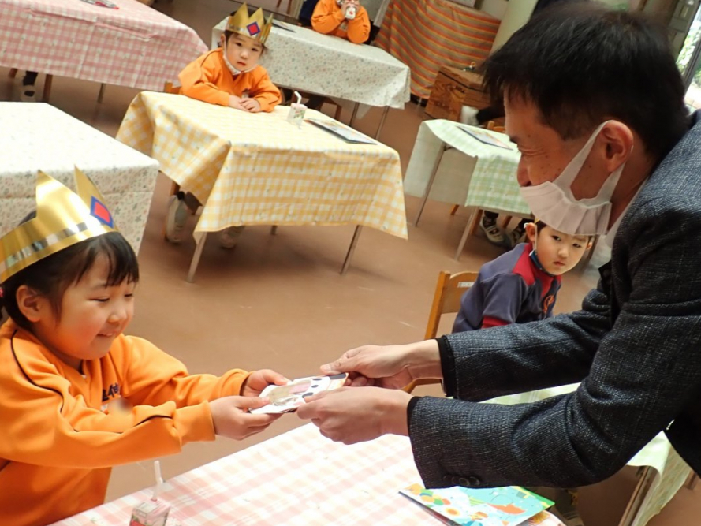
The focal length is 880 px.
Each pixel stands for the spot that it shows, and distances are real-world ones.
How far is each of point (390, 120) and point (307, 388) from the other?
777cm

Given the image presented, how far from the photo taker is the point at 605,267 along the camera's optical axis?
60.4 inches

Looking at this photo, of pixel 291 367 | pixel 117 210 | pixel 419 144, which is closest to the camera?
pixel 117 210

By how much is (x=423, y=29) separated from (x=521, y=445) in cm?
936

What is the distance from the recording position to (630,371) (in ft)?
3.94

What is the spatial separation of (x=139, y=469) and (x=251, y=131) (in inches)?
76.1

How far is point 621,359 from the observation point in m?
1.21

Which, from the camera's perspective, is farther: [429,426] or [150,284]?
[150,284]

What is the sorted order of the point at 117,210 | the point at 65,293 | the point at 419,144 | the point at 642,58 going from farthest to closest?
the point at 419,144, the point at 117,210, the point at 65,293, the point at 642,58

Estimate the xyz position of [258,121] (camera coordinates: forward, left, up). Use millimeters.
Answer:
(4528, 473, 723)

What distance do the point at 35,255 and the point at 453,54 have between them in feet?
29.6

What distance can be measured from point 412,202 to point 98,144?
3.92 metres

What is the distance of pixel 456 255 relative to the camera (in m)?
5.93

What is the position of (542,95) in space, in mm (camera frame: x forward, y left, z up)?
(1299, -280, 243)

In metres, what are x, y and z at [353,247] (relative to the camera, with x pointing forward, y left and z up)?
(5.04, -0.02, 0.09)

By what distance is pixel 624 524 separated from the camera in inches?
106

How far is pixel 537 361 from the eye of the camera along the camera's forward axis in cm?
169

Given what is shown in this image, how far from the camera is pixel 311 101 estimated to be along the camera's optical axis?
7.68 meters

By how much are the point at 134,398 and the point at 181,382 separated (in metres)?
0.10

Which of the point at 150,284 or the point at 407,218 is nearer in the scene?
the point at 150,284

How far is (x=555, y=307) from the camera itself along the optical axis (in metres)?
5.58

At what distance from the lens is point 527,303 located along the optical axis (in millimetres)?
3025

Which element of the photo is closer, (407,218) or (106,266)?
(106,266)
